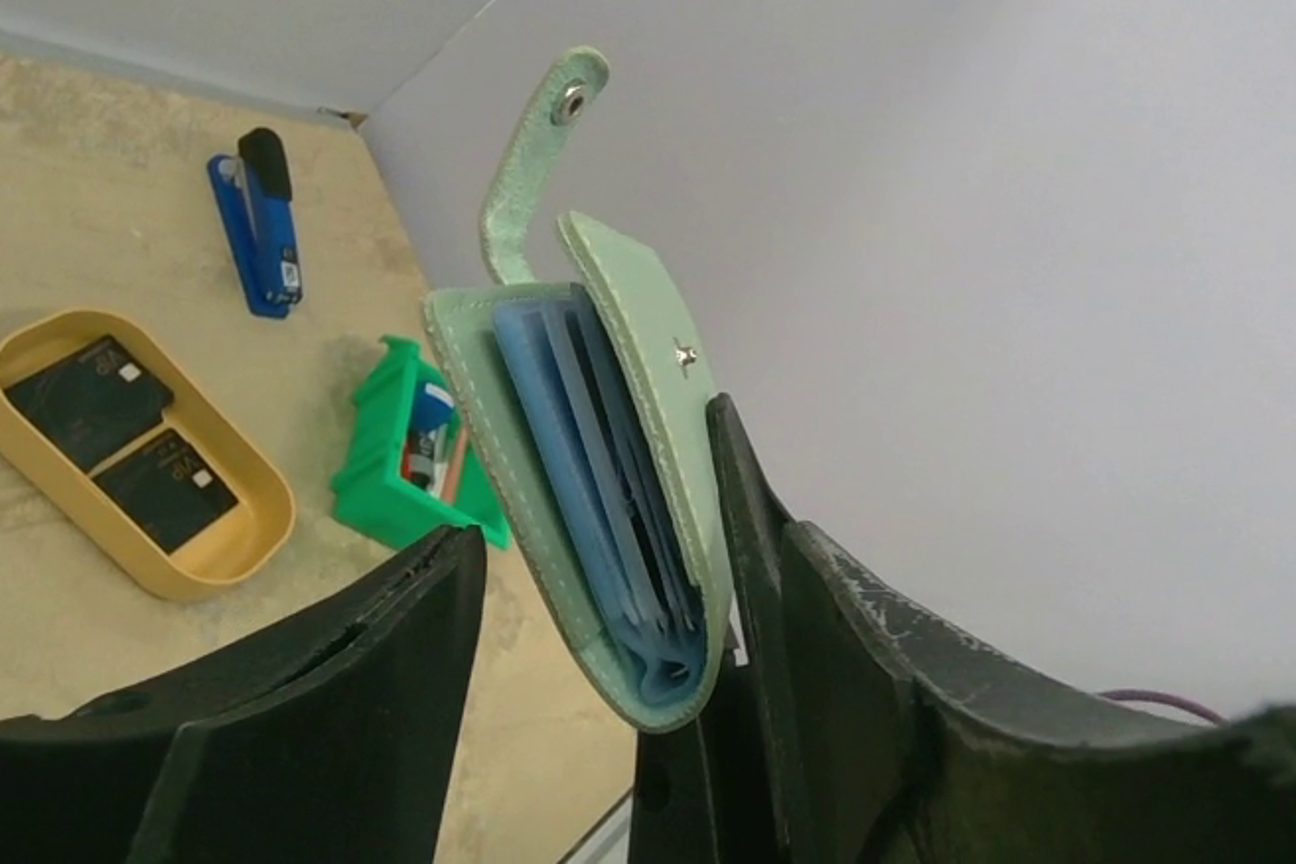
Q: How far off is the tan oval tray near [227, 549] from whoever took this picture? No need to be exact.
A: The z-distance from the camera to the tan oval tray near [227, 549] is 22 in.
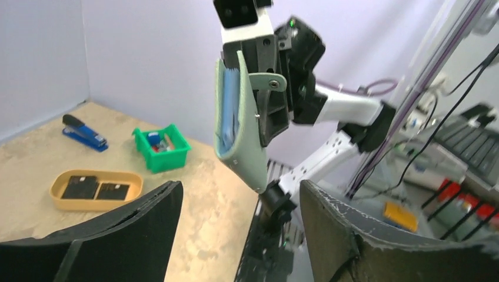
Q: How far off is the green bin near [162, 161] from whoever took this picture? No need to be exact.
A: The z-distance from the camera to the green bin near [162, 161] is 28 in.
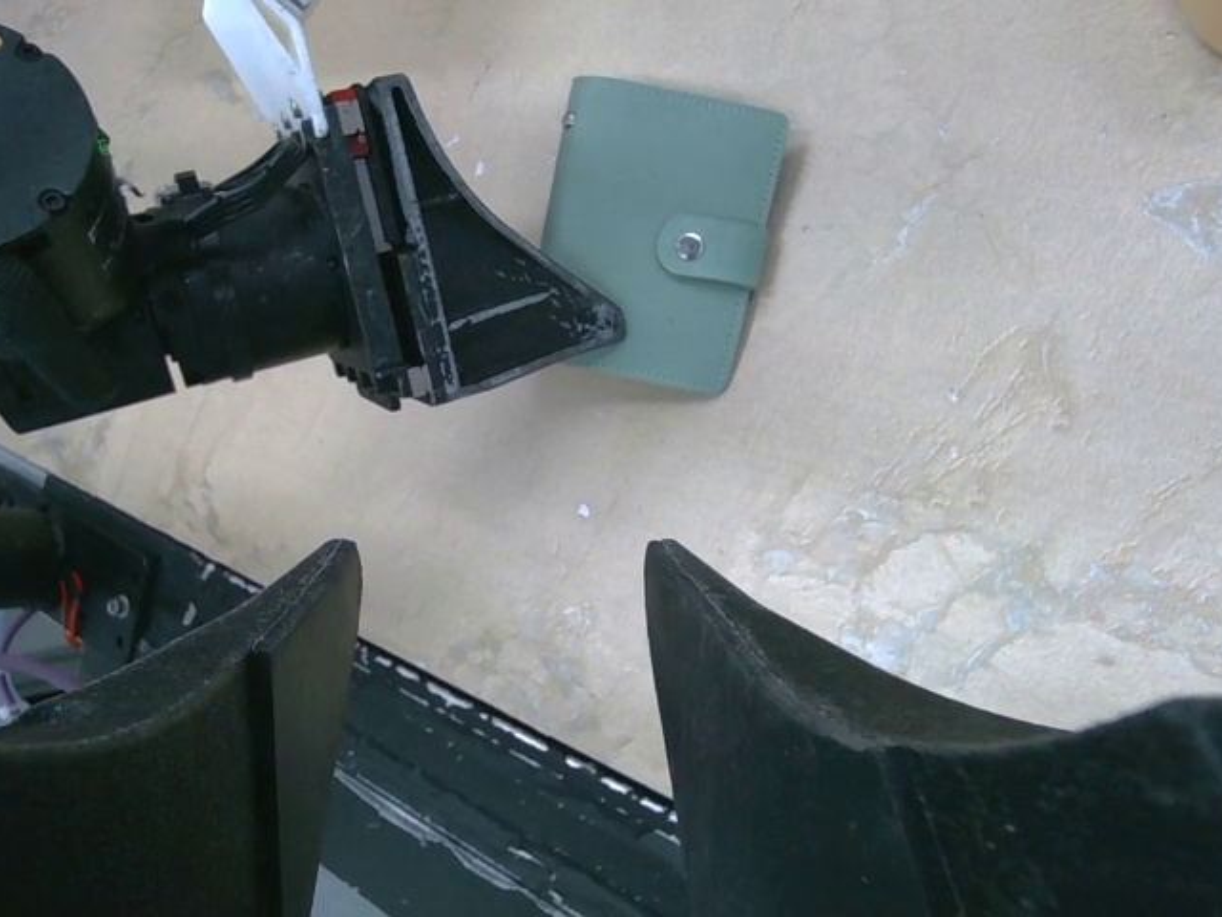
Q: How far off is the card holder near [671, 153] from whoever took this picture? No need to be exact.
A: The z-distance from the camera to the card holder near [671, 153] is 12 in.
